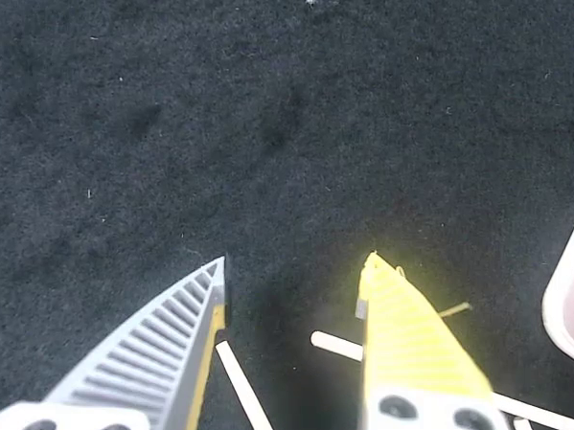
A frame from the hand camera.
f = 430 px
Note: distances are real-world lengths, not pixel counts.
The distance of the point at <8, 130> from the point at <496, 77> is about 20.8 cm.
The Euclidean distance from the point at <481, 242> to the point at <90, 199> measures 15.8 cm.
The photo places the point at <290, 287> at a depth of 16.8 cm.
The straight-line distance between the point at <184, 82> and the point at <305, 146> is 5.5 cm.
For the point at <496, 77> versus the point at <184, 82>, the deeper object is the point at <496, 77>.
Relative to the camera, the point at <90, 199> sits at a depth of 16.1 cm.
The distance between the camera and the point at <305, 146> comes out to 18.0 cm.
The distance between the lens and the point at <8, 130> is 16.0 cm.
